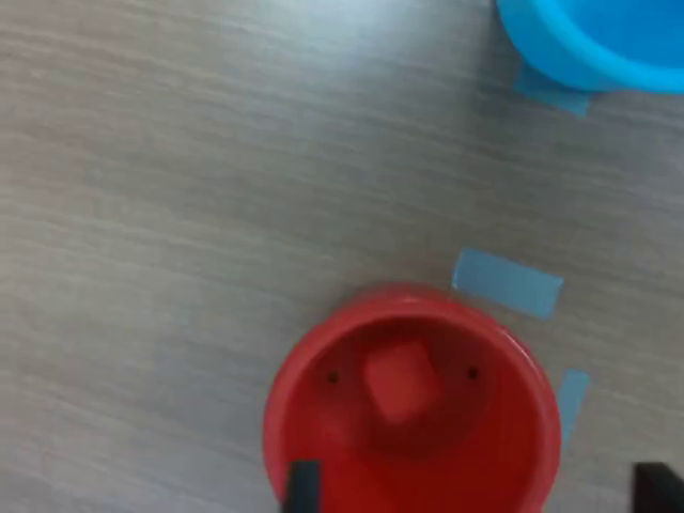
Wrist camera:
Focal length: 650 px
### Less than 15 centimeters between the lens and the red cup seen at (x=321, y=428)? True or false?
False.

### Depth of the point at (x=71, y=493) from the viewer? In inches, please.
About 11.9 inches.

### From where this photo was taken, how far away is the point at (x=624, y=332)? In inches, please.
About 10.8 inches.

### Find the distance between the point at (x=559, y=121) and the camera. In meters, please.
About 0.264 meters.

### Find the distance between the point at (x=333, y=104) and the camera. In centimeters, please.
About 26.8 centimeters.

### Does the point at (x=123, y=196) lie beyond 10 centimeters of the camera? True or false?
True.

